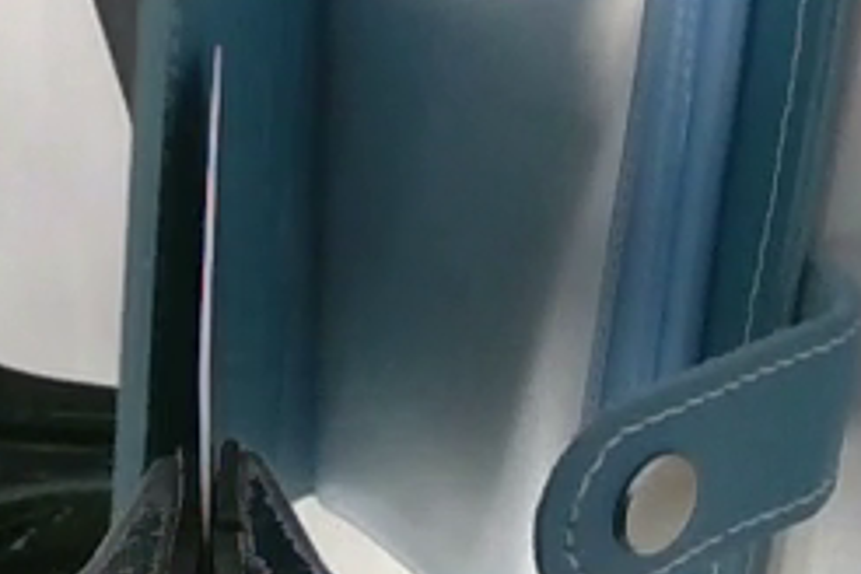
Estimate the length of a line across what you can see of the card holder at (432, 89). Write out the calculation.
Actual size ≈ 7.8 cm
Opposite edges: (131, 263), (850, 303)
Size in the image = √((850 - 131)² + (303 - 263)²) = 720 px
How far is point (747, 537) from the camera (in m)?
0.144
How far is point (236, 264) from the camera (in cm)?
17.6
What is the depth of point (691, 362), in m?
0.155
